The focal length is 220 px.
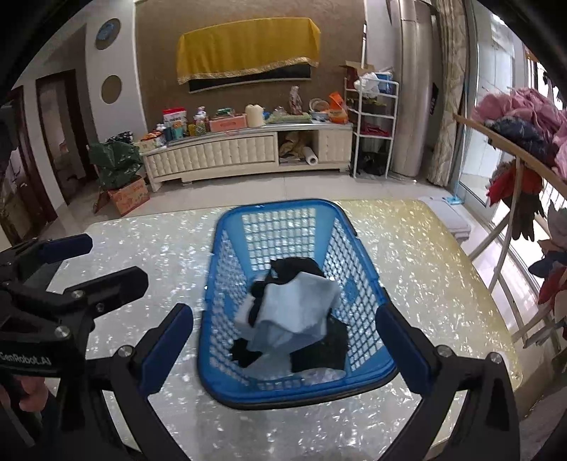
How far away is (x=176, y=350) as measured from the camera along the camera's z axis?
83mm

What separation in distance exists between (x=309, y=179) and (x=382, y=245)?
4.130 feet

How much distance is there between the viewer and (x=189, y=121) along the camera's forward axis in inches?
58.83

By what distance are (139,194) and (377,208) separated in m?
1.70

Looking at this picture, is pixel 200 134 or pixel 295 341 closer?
pixel 295 341

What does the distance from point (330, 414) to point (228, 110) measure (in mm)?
1676

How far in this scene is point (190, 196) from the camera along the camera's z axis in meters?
1.49

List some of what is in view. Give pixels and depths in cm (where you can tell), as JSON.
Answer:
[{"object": "pearly white table", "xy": [425, 284], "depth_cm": 34.4}, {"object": "light blue cloth", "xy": [301, 305], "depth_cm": 19.8}, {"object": "blue plastic basket", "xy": [354, 273], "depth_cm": 25.3}, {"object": "long white cabinet", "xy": [248, 153], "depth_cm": 152.1}, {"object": "clothes rack", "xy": [518, 150]}]

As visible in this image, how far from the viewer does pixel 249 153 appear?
1.52m

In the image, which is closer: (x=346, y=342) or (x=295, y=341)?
(x=295, y=341)

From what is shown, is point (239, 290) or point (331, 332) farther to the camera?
point (239, 290)

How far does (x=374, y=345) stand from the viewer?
19.8 cm

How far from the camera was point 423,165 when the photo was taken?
5.236 feet

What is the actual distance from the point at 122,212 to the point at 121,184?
22.1 cm

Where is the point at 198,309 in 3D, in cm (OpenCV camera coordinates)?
(-14.4, 11.2, 33.0)

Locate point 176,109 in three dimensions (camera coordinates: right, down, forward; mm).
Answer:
(-836, -1026, 1297)

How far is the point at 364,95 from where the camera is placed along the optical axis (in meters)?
1.21

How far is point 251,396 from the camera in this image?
0.12 meters
